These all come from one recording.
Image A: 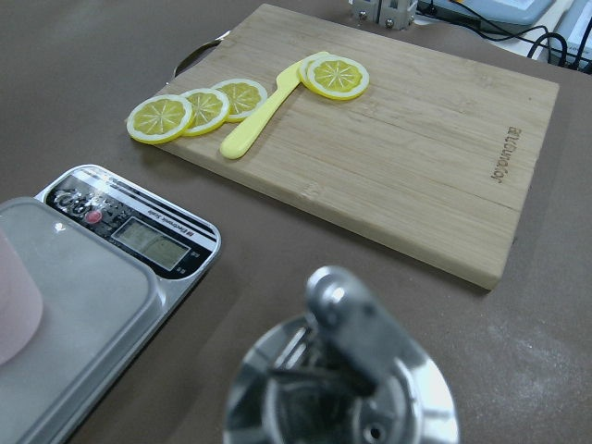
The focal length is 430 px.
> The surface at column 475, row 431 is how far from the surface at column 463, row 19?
Roughly 0.63 m
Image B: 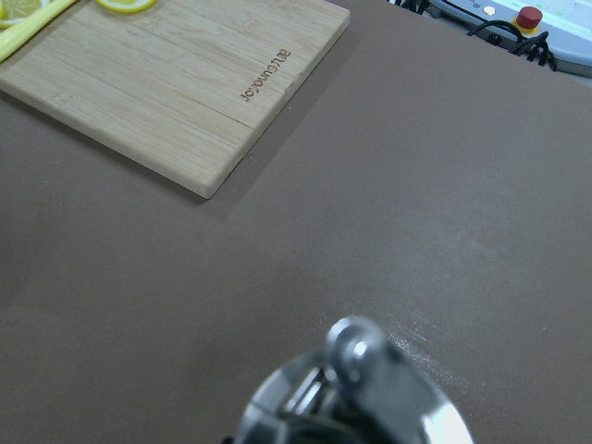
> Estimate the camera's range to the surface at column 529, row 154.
Roughly 0.36 m
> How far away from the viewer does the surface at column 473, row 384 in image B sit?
Roughly 0.26 m
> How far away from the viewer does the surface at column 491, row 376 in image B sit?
Roughly 0.27 m
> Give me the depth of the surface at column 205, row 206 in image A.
Roughly 0.34 m
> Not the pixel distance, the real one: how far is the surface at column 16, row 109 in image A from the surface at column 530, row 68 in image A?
Roughly 0.51 m
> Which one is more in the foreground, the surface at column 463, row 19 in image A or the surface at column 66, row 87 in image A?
The surface at column 66, row 87 in image A
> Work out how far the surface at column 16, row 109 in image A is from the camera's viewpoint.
Roughly 0.41 m
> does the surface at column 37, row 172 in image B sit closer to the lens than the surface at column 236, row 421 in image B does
No
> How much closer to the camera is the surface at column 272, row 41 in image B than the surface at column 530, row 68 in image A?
0.06 m
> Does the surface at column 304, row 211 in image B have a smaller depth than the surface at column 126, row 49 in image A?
Yes
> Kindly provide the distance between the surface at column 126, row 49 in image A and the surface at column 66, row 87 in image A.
Roughly 0.08 m
